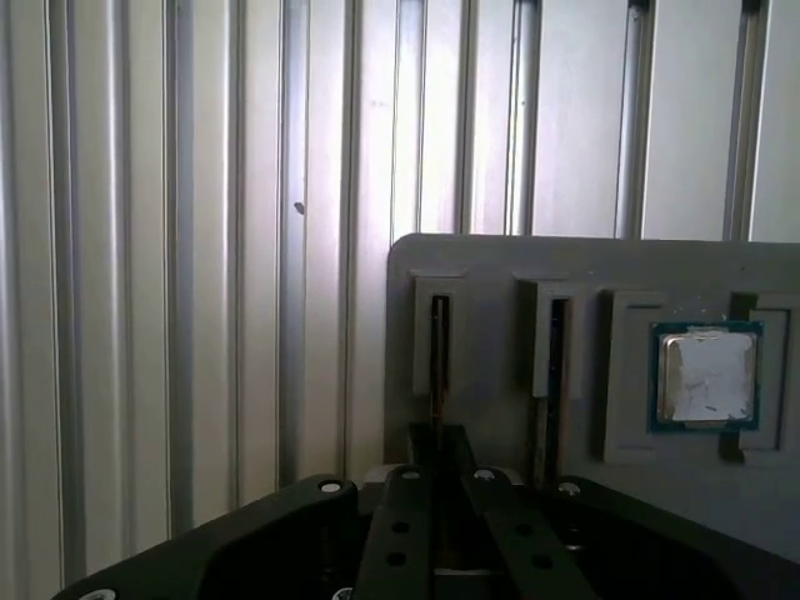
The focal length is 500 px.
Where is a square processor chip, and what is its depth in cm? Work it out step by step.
Location: (704, 368)
Endpoints: (706, 323), (706, 430)
Size in the image = 430 - 323 = 107 px
Real size ~ 3.6 cm
Depth = focal length * real size / size in the image = 500 * 3.6 / 107 = 16.8 cm
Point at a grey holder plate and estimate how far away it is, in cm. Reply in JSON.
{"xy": [734, 481], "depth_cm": 17.3}
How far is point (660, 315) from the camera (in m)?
0.160
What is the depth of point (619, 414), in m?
0.162
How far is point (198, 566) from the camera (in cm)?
8.2
